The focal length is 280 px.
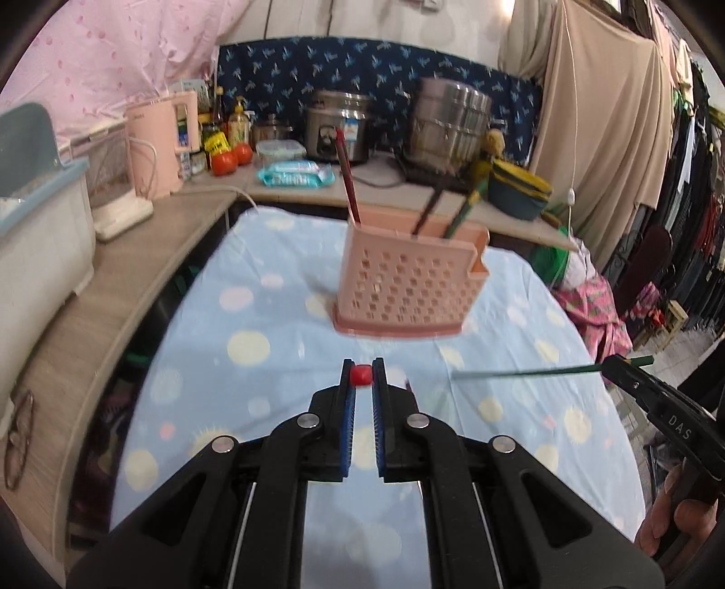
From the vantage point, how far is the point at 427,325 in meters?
0.361

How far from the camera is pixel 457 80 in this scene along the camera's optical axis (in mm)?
871

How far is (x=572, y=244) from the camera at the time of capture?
77.1 cm

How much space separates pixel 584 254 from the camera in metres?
0.961

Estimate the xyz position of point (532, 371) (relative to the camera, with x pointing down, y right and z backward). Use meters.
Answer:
(0.112, 0.242, -0.337)

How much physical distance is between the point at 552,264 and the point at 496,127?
0.639 m

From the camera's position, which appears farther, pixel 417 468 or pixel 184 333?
pixel 184 333

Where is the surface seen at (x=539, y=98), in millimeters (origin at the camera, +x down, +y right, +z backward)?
(-893, 808, -846)

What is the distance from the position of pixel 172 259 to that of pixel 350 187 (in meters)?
0.281

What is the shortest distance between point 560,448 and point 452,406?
6.73 inches

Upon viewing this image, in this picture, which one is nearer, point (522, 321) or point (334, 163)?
point (522, 321)

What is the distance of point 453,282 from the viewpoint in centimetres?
31.9

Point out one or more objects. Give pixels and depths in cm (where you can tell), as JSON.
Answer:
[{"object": "red chopstick", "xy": [361, 376]}, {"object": "pink kettle", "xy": [158, 144], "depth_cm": 42.1}, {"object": "green chopstick", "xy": [530, 371], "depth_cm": 34.1}, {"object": "blue dotted tablecloth", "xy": [253, 317], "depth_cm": 33.8}, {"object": "pink perforated utensil holder", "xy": [408, 286], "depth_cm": 31.1}, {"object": "counter", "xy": [294, 194], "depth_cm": 63.8}]

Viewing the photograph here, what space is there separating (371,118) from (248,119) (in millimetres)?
476

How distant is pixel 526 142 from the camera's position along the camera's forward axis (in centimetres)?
93.7

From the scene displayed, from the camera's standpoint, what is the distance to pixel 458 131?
714mm

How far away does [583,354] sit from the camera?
394 mm

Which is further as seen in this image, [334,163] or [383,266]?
[334,163]
